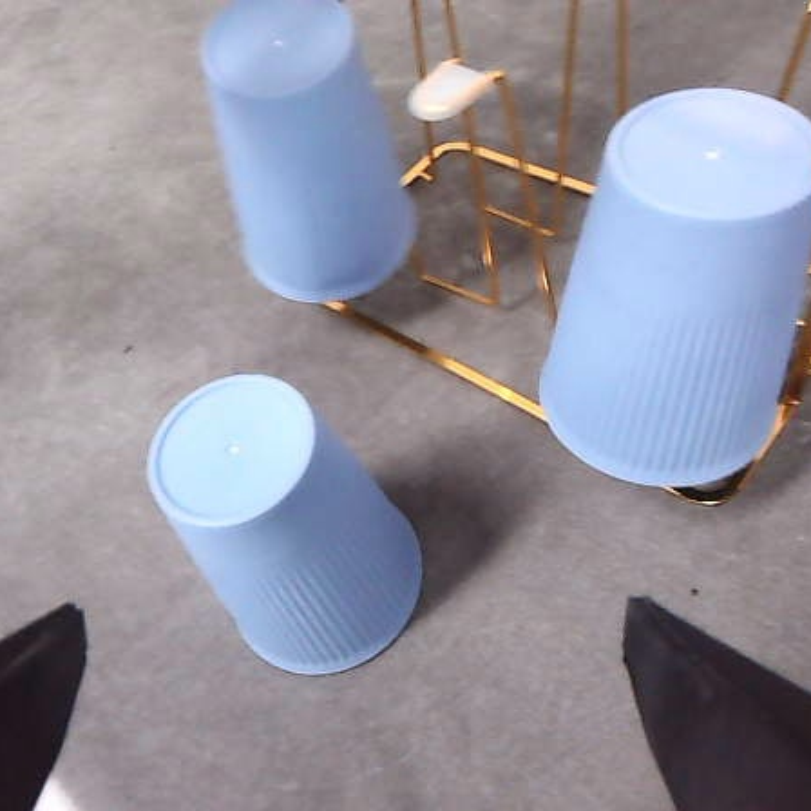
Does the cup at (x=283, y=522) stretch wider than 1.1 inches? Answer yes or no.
Yes
